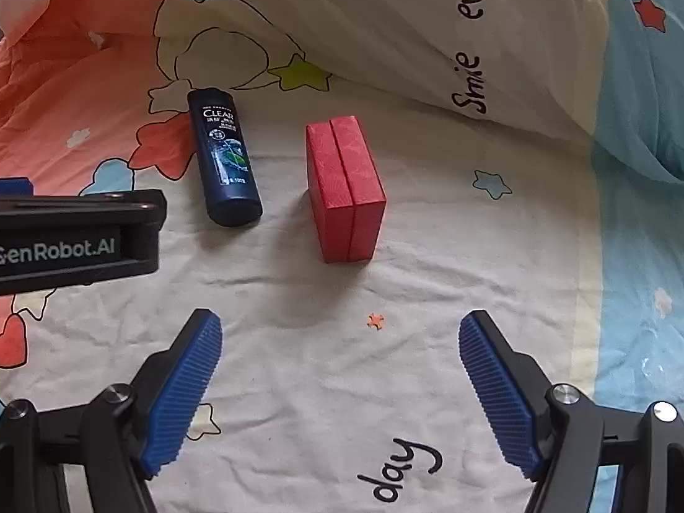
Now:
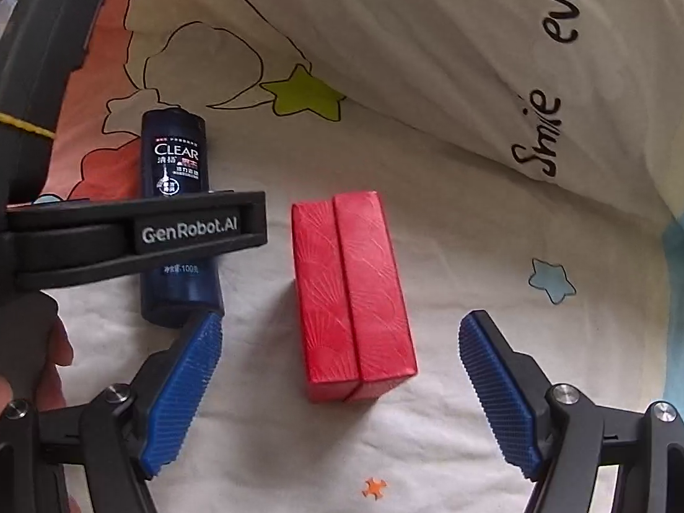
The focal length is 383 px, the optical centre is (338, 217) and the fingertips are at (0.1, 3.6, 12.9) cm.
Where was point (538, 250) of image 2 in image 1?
[480, 165]
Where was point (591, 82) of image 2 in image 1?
[498, 42]
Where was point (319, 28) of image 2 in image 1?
[309, 27]
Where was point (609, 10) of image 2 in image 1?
out of view
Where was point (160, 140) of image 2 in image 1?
[206, 108]
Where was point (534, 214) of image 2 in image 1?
[476, 142]
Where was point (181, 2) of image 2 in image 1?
[203, 13]
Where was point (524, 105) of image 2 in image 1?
[454, 64]
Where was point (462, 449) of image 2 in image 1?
[435, 292]
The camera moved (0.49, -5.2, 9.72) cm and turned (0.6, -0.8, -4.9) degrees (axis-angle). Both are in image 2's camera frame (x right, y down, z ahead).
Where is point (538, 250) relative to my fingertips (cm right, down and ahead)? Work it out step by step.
Same point in image 1: (480, 165)
Lens distortion: too large to triangulate
Estimated depth ≈ 21.4 cm
Right of the camera ≈ 12.4 cm
Down from the camera ≈ 2.1 cm
From the fingertips = (right, down, depth) - fingertips = (12.4, 2.1, 21.4) - (0.1, 3.6, 12.9) = (12.3, -1.5, 8.5) cm
Would the fingertips close on that exact spot? no
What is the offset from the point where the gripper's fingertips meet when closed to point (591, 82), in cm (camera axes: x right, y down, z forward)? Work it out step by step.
Same point in image 1: (498, 42)
Lens distortion: too large to triangulate
Estimated depth ≈ 16.6 cm
Right of the camera ≈ 13.8 cm
Down from the camera ≈ -7.4 cm
From the fingertips = (right, down, depth) - fingertips = (13.8, -7.4, 16.6) - (0.1, 3.6, 12.9) = (13.7, -11.0, 3.7) cm
Would the fingertips close on that exact spot? no
